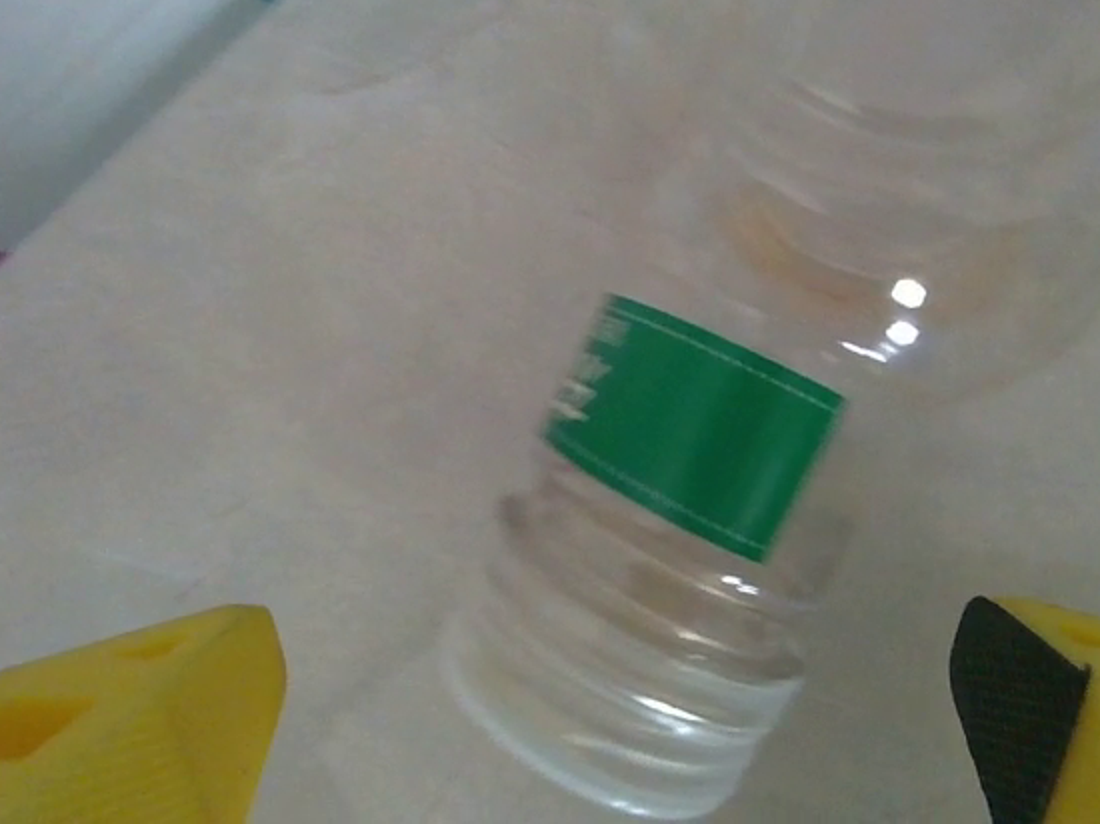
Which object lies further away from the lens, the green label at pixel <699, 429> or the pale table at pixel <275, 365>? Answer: The pale table
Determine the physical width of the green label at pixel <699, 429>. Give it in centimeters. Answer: About 1.8 cm
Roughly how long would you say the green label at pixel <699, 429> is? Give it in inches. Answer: About 1.1 in
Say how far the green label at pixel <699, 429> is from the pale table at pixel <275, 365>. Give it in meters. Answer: About 0.103 m
